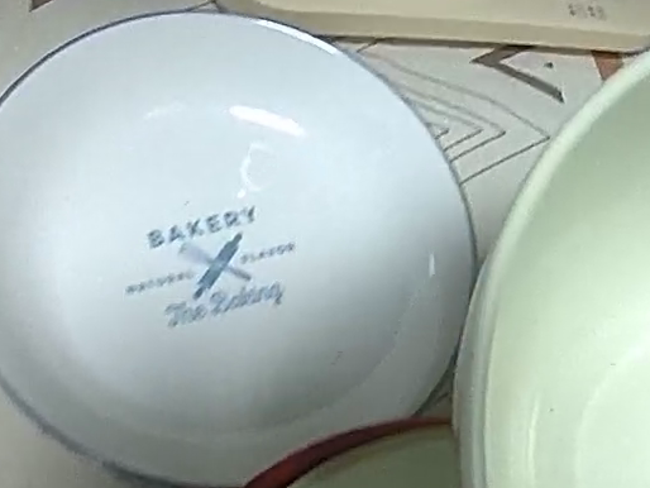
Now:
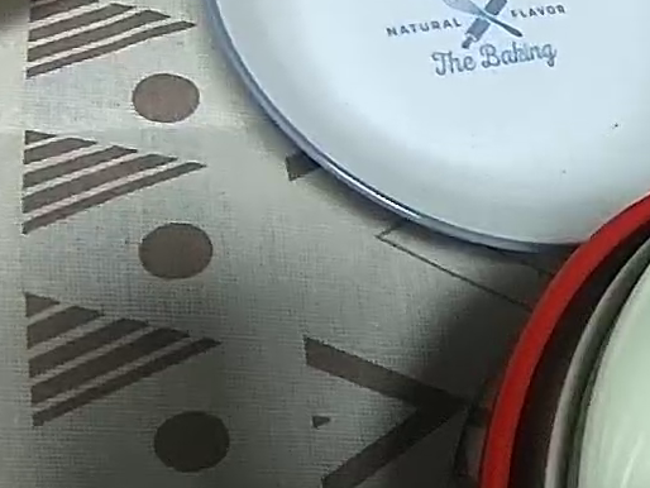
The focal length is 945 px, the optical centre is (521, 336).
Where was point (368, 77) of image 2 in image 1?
[109, 334]
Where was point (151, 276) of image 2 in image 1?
out of view
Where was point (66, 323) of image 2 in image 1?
out of view
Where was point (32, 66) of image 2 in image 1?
out of view
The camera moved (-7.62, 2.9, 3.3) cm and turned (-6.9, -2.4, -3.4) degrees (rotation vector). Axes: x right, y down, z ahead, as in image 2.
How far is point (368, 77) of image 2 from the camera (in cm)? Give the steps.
Same point in image 1: (109, 334)
Lens distortion: too large to triangulate
Depth ≈ 25.0 cm
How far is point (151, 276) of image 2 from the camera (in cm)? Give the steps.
Same point in image 1: out of view, so can't triangulate
Depth ≈ 21.3 cm
